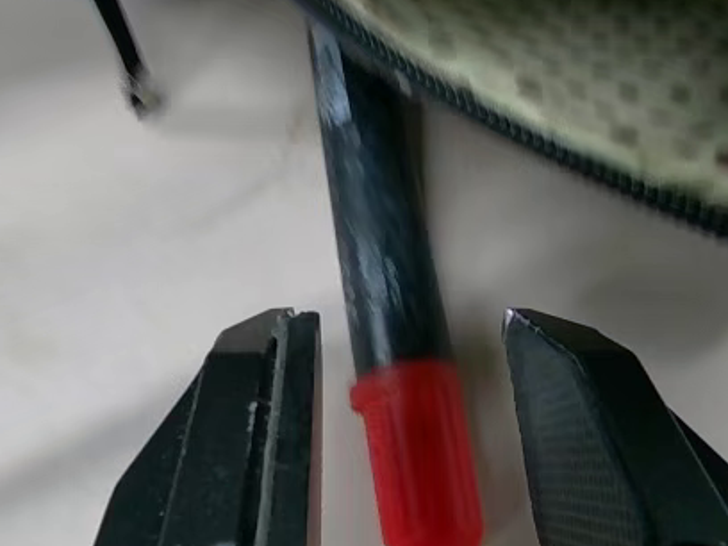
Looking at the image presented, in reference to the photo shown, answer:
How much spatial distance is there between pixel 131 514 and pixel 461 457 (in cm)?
5.8

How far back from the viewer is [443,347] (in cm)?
11.5

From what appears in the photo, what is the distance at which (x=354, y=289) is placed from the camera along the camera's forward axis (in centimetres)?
11.9

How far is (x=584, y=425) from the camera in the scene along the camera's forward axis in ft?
0.23

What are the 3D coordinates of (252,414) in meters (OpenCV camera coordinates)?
(-0.011, 0.014, 0.068)

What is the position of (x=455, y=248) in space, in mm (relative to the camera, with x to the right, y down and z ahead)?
(17, -5, 134)

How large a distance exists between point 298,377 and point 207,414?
11 mm

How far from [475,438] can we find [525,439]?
33mm

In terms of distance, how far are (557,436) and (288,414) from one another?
1.21 inches

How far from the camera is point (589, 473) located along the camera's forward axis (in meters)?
0.07

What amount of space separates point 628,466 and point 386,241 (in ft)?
0.21

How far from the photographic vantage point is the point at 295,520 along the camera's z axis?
0.06 m

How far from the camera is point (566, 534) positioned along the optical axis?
78 millimetres

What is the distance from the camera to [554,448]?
3.20 inches

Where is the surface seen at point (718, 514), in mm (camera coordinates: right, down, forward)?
(31, 21, 62)

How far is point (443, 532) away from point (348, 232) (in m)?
0.05

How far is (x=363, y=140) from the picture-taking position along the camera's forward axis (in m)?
0.13

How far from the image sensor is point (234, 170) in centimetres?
14.4
